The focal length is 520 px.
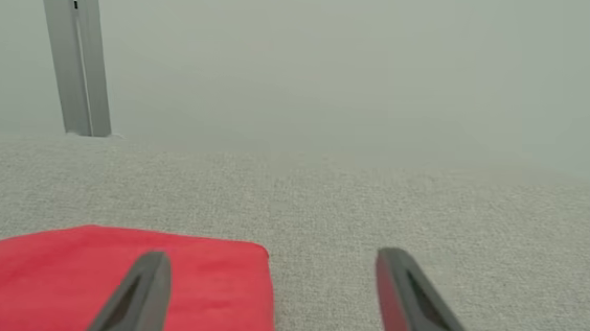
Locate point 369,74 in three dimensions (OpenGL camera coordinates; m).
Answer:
(0.104, 0.124, -0.754)

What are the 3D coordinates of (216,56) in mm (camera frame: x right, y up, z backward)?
(-110, 150, -742)

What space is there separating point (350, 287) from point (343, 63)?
50.0 cm

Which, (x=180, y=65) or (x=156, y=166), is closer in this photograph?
(x=156, y=166)

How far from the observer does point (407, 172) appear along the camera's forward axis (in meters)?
0.446

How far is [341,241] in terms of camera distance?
0.337 meters

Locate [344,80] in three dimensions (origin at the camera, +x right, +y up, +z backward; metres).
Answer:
(0.070, 0.116, -0.757)

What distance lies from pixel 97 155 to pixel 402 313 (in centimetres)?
39.3

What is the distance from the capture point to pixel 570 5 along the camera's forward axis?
0.718 meters

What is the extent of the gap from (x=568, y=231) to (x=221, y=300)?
287 millimetres

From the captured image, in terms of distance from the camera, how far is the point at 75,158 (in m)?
0.419

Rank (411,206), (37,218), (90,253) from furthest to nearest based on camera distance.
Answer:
1. (411,206)
2. (37,218)
3. (90,253)

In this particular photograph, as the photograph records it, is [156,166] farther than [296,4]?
No

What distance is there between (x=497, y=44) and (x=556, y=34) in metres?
0.076

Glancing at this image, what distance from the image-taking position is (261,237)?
0.331 meters

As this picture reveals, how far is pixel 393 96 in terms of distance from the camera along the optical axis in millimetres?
767

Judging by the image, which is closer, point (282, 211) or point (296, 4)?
point (282, 211)

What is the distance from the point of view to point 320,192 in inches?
15.59

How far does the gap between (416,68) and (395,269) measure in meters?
0.687

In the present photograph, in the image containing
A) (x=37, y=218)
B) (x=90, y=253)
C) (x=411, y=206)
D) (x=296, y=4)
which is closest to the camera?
(x=90, y=253)

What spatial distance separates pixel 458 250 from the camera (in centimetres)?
34.5

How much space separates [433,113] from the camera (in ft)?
2.545

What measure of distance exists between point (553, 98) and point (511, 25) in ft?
0.416
